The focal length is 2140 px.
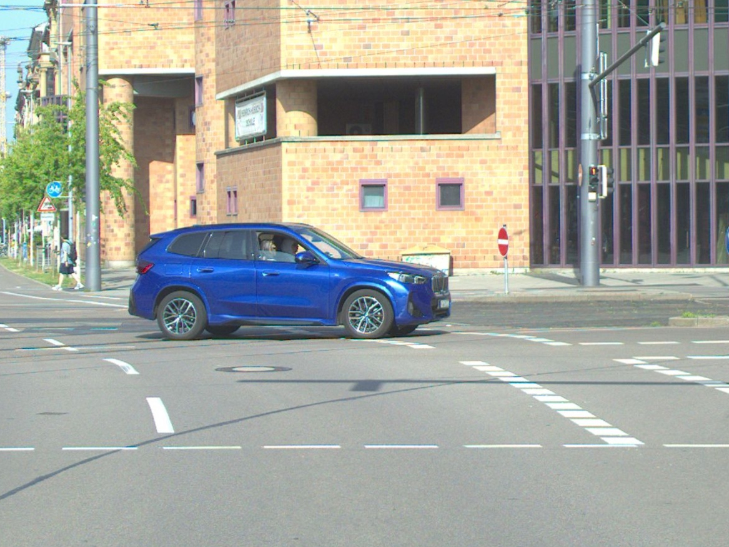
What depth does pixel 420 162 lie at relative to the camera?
6704 cm

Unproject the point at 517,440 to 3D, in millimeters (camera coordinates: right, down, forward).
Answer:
(1119, 1211, 15649)

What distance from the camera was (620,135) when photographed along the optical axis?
58751 millimetres

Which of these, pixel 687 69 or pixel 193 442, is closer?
pixel 193 442

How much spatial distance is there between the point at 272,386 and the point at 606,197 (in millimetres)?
39286

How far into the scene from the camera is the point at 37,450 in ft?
48.1

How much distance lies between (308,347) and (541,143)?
134 feet

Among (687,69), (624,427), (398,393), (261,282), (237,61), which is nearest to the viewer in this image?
(624,427)

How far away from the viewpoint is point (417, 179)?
6703cm

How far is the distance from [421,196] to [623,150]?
21.2 ft

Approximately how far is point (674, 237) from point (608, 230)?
22.8ft

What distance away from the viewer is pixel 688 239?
64.9m

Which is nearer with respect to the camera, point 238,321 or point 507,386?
point 507,386

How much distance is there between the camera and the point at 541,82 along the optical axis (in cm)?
6669

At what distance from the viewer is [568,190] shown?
67.1m

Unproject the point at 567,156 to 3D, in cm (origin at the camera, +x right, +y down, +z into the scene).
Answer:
(638, -364, 6720)

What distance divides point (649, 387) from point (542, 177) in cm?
4660

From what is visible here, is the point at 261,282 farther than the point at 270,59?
No

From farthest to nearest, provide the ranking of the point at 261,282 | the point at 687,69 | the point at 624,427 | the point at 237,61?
the point at 237,61
the point at 687,69
the point at 261,282
the point at 624,427

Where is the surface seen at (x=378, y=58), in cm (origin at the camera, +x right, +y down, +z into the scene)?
(43, -669, 6701)

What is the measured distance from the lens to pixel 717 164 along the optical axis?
64.7 metres

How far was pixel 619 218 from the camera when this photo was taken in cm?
6606

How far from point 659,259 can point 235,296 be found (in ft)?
123
